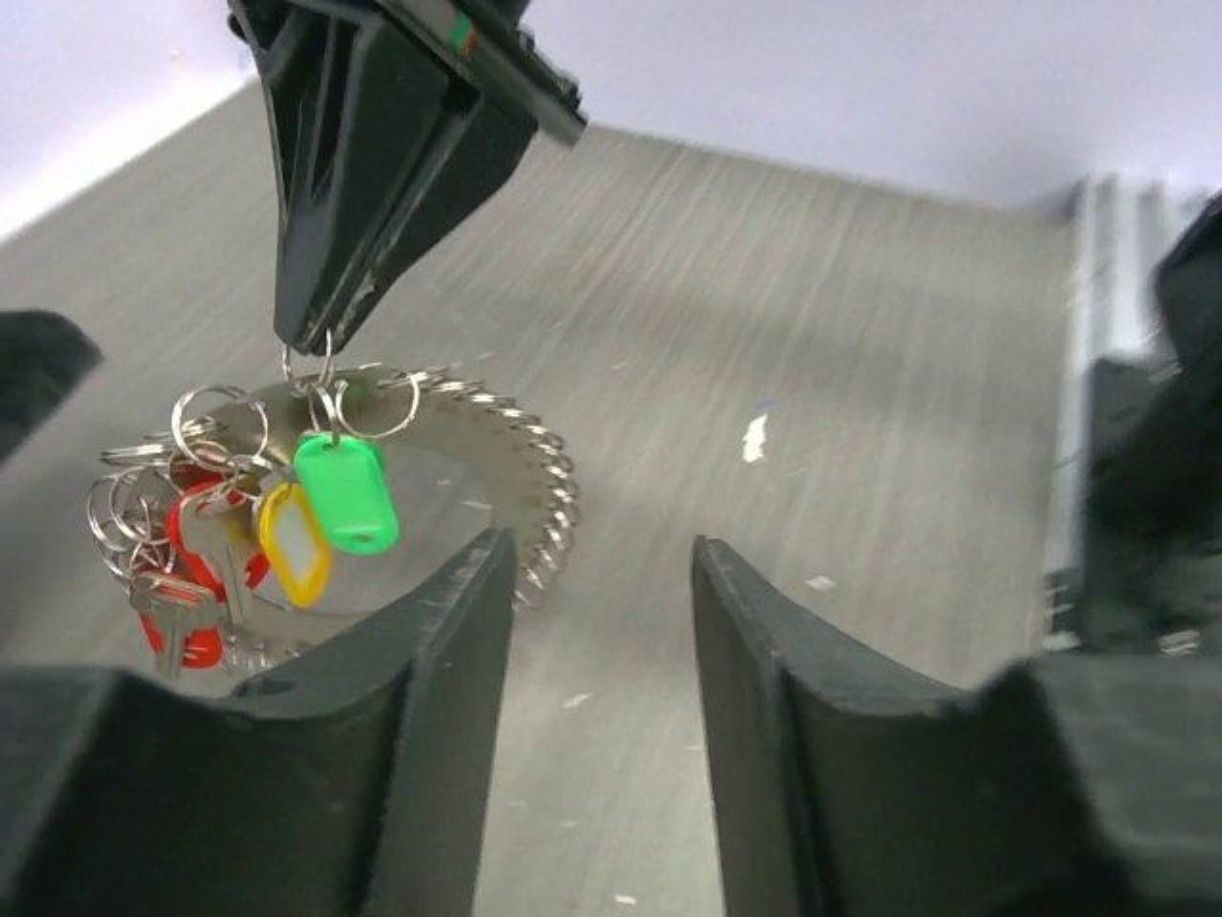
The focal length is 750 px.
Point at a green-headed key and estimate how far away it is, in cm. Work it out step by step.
Position in the image: (340, 472)
Edge pixels: (311, 502), (385, 482)
Apparent span = √((385 − 311)² + (502 − 482)²) = 77 px
Physical span ≈ 2.1 cm
Depth = focal length × physical span ÷ apparent span = 750 × 2.1 ÷ 77 = 20.5 cm
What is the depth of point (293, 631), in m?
0.204
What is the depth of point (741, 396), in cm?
42.6
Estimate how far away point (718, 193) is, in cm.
55.9
